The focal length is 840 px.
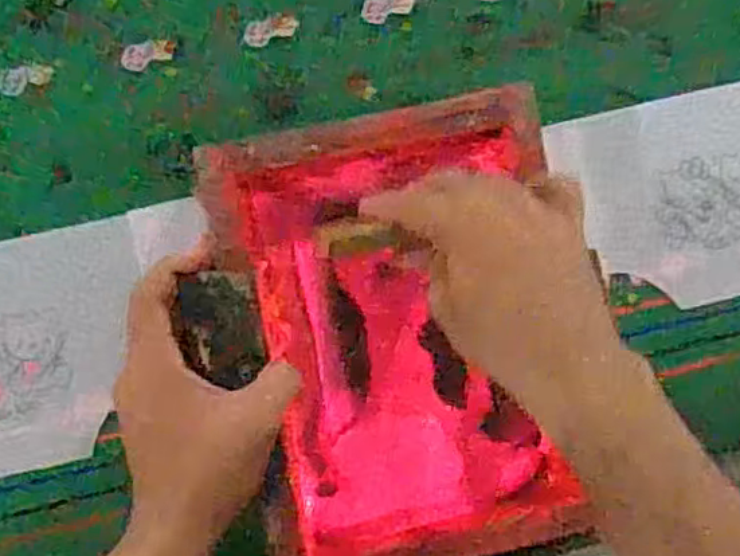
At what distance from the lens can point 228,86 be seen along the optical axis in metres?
0.55

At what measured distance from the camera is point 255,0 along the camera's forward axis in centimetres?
55.4

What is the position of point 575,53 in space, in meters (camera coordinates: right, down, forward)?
(0.140, -0.153, 0.579)

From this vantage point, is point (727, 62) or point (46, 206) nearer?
point (46, 206)

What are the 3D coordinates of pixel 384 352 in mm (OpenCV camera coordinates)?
(9, 48, 538)

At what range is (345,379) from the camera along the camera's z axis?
536mm

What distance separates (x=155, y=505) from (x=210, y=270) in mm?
131

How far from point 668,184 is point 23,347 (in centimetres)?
43.7

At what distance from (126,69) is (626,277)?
0.35 meters

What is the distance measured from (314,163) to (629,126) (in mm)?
222

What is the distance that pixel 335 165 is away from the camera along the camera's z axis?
52.5 centimetres

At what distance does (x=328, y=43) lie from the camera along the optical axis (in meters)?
0.56

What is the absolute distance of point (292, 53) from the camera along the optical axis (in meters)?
0.56

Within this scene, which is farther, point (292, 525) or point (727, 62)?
point (727, 62)

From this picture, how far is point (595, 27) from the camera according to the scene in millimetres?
581

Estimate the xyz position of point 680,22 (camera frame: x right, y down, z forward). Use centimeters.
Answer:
(21.5, -17.7, 58.8)

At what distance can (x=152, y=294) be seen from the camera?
45.8 cm

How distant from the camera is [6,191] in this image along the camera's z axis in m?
0.53

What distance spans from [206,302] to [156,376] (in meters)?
0.05

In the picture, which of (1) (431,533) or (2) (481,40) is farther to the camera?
(2) (481,40)

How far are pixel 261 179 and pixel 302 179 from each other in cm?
2.6
